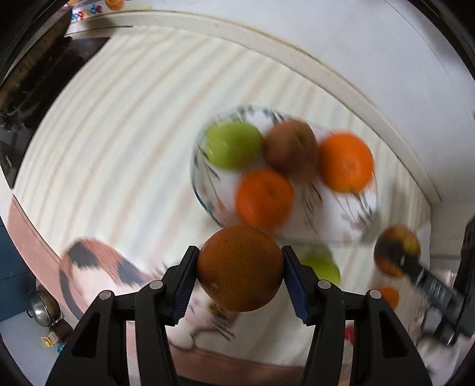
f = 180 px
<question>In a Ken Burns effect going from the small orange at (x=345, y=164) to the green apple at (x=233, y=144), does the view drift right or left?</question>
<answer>left</answer>
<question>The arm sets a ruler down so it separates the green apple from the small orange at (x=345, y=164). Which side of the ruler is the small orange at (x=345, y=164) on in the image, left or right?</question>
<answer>right</answer>
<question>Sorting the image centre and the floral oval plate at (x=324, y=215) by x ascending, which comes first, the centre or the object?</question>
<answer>the centre</answer>
